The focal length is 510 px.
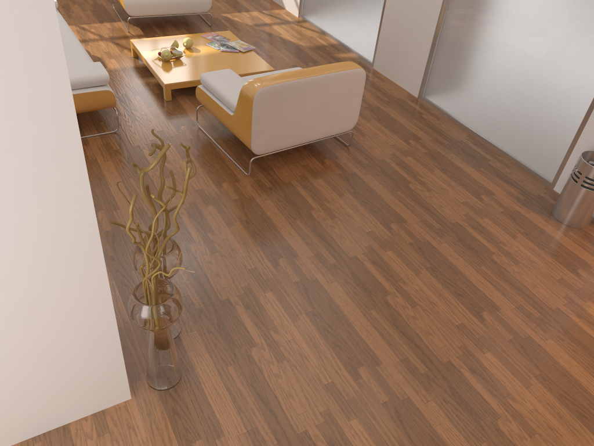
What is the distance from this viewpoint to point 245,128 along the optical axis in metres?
3.30

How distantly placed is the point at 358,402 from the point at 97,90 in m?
2.68

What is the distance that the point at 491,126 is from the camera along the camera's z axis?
4118 mm

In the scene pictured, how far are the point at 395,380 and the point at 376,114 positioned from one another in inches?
105

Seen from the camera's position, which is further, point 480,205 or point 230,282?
point 480,205

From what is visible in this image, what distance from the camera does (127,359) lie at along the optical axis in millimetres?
2306

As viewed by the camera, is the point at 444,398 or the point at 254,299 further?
the point at 254,299

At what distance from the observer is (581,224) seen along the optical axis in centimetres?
338

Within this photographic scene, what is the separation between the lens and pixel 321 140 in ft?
12.1

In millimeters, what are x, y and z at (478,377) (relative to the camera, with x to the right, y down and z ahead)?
(850, 722, 2411)

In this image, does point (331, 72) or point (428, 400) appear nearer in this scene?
point (428, 400)

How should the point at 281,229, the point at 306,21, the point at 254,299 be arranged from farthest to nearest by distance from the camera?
1. the point at 306,21
2. the point at 281,229
3. the point at 254,299

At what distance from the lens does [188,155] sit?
1888mm

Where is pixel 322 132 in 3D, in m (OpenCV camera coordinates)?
(0.18, -0.64, 3.62)

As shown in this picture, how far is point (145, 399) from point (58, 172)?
1165mm

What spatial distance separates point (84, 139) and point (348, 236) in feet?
6.63

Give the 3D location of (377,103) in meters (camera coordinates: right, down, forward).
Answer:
(0.72, -1.07, 4.59)

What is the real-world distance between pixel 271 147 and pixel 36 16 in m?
2.31

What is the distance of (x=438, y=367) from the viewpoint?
2431 mm

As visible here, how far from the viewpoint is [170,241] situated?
220cm

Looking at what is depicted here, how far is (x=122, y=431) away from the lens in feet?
6.72

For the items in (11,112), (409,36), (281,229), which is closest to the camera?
(11,112)

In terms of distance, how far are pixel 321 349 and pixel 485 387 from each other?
773mm
